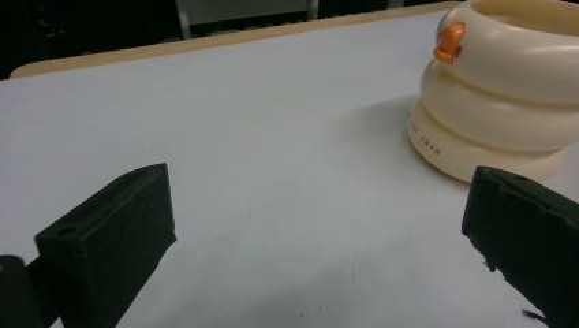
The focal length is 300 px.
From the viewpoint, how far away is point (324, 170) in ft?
0.707

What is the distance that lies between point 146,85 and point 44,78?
116 millimetres

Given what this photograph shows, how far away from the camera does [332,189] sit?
0.663 feet

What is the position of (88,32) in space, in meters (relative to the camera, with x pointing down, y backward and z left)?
(-0.705, -1.566, 1.074)

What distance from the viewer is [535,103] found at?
15.8 centimetres

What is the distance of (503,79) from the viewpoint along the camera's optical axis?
15.6 cm

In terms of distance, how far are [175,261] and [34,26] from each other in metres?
1.353

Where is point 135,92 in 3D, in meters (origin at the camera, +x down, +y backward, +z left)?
(-0.072, -0.296, 0.154)

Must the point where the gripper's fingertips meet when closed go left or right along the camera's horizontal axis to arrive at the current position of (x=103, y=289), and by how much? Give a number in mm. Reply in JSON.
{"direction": "left", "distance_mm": 47}

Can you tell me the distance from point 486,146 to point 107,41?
190.2cm

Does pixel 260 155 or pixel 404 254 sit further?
pixel 260 155

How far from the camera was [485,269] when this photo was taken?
0.159 metres

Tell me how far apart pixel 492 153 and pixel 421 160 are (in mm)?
49

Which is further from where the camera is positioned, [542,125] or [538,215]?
[542,125]

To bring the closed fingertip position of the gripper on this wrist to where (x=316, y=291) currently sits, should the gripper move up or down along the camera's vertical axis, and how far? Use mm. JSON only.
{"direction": "down", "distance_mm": 57}

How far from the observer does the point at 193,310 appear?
5.63 inches

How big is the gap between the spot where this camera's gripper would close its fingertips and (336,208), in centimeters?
8.1

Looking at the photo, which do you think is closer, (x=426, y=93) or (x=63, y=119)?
(x=426, y=93)

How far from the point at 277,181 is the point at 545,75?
159mm

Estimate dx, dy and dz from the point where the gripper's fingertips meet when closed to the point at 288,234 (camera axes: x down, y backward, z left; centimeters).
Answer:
(3.4, -6.2, 1.0)

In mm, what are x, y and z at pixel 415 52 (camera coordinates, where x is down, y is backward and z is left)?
(-142, -376, -161)

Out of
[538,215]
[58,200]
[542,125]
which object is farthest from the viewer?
[58,200]

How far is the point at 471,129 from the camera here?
17.9cm

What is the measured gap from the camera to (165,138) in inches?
9.49

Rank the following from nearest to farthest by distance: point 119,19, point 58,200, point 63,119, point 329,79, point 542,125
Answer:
1. point 542,125
2. point 58,200
3. point 63,119
4. point 329,79
5. point 119,19

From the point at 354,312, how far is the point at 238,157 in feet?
0.434

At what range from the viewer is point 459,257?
0.165m
